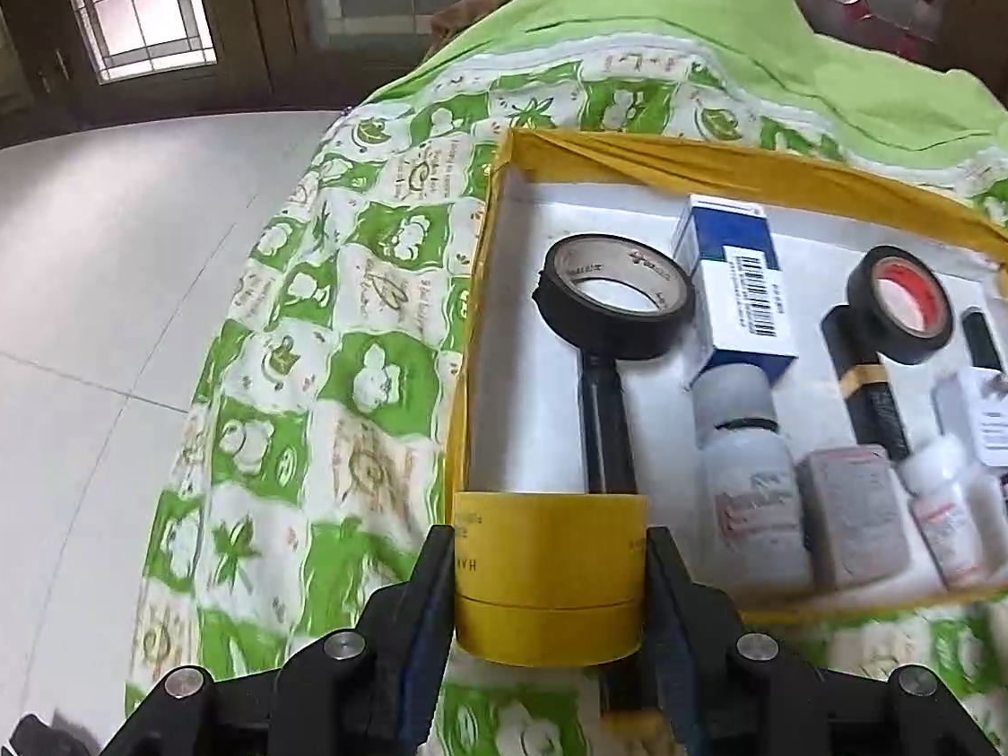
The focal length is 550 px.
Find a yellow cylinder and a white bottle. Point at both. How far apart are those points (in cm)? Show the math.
Yellow cylinder: at (547, 569), depth ≈ 9.3 cm
White bottle: at (751, 496), depth ≈ 15.9 cm
Gap in the image plane ≈ 6.3 cm
Depth gap = 15.9 - 9.3 = 6.6 cm
Total distance = sqrt(gap in the image plane^2 + depth gap^2) = sqrt(6.3^2 + 6.6^2) = 9.1 cm
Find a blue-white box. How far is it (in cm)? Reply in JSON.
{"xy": [726, 256], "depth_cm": 19.8}
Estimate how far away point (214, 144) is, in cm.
105.4
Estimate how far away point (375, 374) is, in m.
0.20
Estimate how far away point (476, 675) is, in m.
0.15
